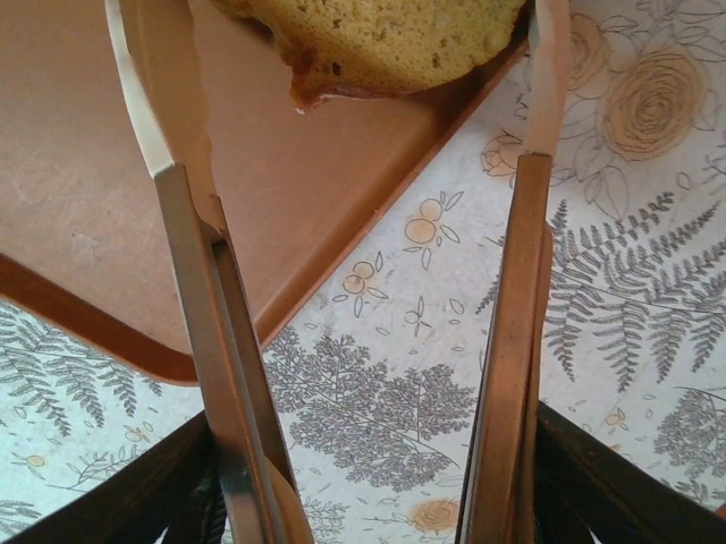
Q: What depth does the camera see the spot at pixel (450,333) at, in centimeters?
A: 20.6 cm.
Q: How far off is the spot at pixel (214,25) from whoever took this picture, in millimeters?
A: 144 mm.
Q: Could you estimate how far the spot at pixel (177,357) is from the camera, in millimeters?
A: 199 mm.
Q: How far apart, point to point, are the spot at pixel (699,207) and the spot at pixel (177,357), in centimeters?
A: 23.6 cm.
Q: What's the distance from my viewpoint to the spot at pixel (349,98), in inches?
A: 6.1 in.
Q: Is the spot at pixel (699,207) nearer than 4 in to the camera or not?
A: No.
